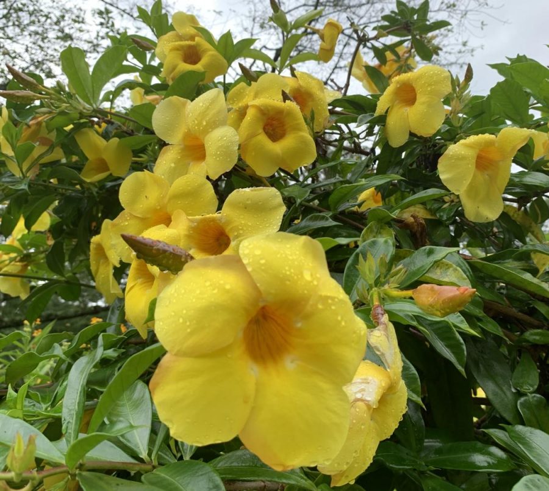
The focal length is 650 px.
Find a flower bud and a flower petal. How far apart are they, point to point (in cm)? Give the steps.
Flower bud: pixel (442, 298), depth ≈ 32.3 cm
Flower petal: pixel (201, 303), depth ≈ 28.7 cm
Difference in the image plane ≈ 11.6 cm
Depth difference = 32.3 − 28.7 = 3.6 cm
Distance = √(difference in the image plane² + depth difference²) = √(11.6² + 3.6²) = 12.1 cm
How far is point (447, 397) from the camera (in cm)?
48.1
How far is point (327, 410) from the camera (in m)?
0.29
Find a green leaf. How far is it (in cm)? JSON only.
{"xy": [78, 392], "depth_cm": 36.2}
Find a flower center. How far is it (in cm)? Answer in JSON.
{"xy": [268, 336], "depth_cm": 32.5}
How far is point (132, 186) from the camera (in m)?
0.46
